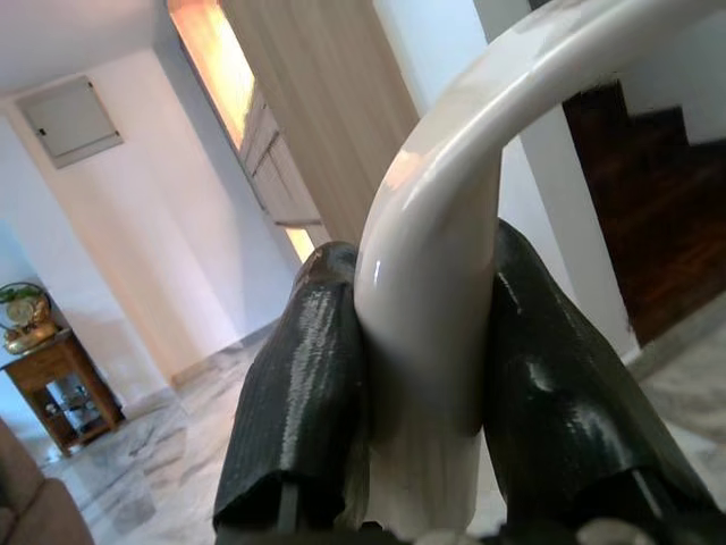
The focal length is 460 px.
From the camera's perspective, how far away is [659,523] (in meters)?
0.079

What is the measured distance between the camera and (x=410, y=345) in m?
0.065

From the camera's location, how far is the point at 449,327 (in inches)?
2.49

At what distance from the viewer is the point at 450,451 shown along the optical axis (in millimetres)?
77

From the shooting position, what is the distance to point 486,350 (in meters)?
0.068

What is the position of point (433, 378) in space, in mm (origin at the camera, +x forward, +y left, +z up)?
(67, -10, -16)

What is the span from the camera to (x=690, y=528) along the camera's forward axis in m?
0.083

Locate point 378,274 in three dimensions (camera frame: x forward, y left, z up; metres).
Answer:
(0.062, -0.002, -0.001)

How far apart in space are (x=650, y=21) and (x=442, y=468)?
3.45 inches

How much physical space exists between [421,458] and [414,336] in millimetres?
26

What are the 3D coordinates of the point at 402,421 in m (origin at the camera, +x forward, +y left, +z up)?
(0.072, -0.006, -0.024)

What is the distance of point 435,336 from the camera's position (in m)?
0.064

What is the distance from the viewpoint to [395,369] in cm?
6.7

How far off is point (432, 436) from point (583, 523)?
0.035 metres

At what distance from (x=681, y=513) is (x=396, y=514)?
0.049 metres

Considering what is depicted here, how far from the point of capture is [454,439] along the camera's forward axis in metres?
0.075
